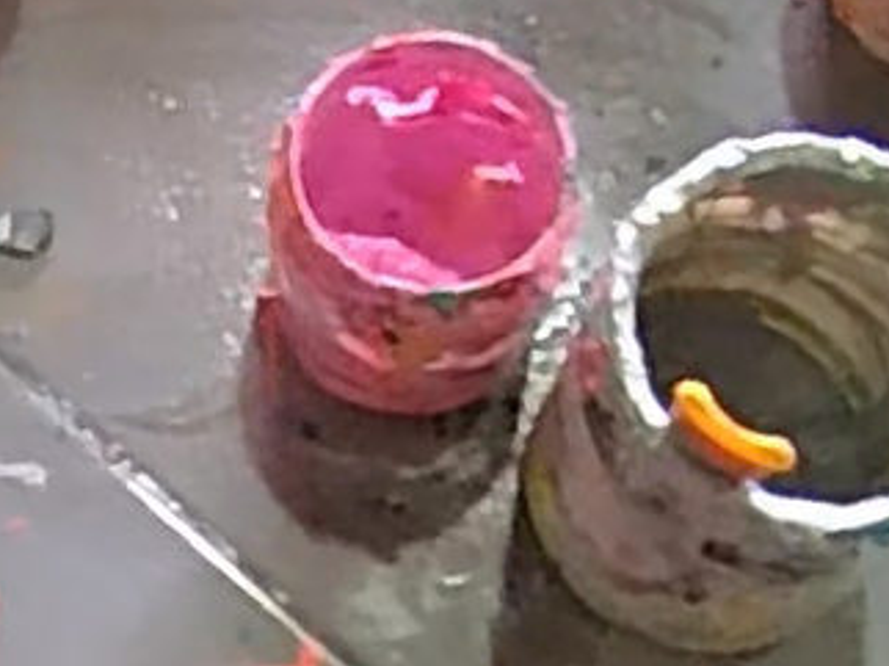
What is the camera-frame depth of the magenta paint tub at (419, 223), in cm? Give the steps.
Edges: (419, 30), (419, 418)
Real size across the line of sight ~ 11.3 cm
Size in the image = 418 - 30 = 388 px
Focal length ~ 1850 px
Depth = focal length * real size / size in the image = 1850 * 11.3 / 388 = 53.9 cm
